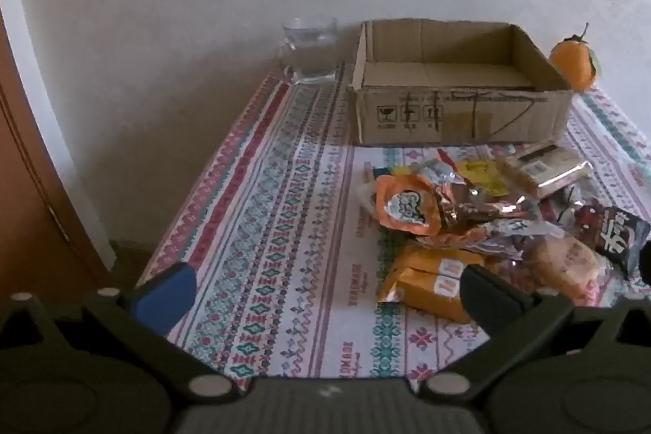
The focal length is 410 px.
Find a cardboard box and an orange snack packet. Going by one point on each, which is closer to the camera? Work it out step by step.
Cardboard box: pixel (522, 99), depth ≈ 39.1 cm
Orange snack packet: pixel (407, 206), depth ≈ 32.8 cm
Compare the depths: 32.8 < 39.1
Answer: orange snack packet
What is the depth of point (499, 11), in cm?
57.8
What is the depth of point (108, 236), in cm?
103.2
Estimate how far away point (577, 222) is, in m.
0.297
